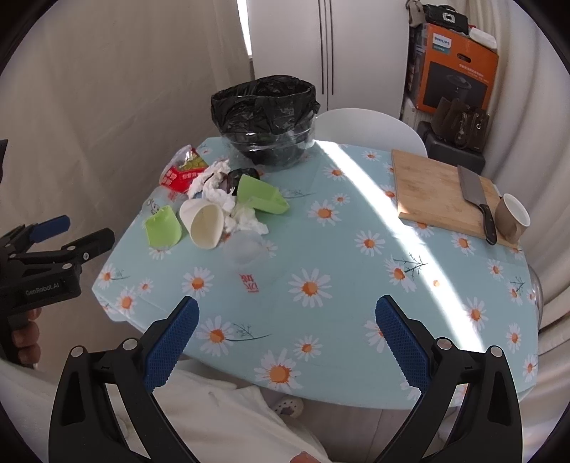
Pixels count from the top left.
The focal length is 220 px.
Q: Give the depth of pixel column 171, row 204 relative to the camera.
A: 18.6 inches
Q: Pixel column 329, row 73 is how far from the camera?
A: 42.5 inches
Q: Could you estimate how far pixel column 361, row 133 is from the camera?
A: 23.6 inches
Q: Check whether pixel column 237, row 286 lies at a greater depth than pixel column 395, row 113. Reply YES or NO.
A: NO
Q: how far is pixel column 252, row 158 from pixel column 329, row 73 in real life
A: 43.9 inches
